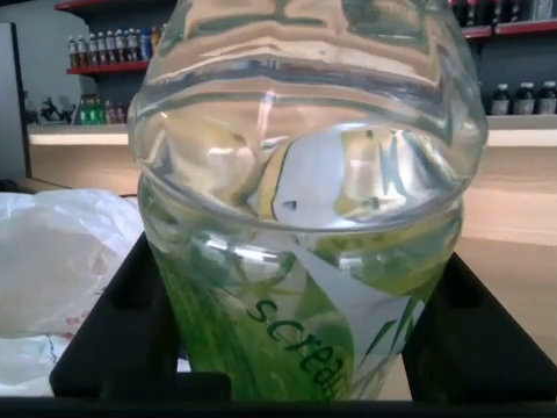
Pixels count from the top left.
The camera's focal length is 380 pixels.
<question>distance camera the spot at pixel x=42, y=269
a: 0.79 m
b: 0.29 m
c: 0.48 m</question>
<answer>c: 0.48 m</answer>
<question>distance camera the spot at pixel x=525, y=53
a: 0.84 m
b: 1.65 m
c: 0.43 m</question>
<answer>b: 1.65 m</answer>
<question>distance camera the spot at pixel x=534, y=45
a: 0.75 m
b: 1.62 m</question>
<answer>b: 1.62 m</answer>
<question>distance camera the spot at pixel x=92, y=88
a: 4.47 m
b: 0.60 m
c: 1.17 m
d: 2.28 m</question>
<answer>d: 2.28 m</answer>
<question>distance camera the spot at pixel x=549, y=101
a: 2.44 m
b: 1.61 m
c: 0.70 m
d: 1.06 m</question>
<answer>b: 1.61 m</answer>
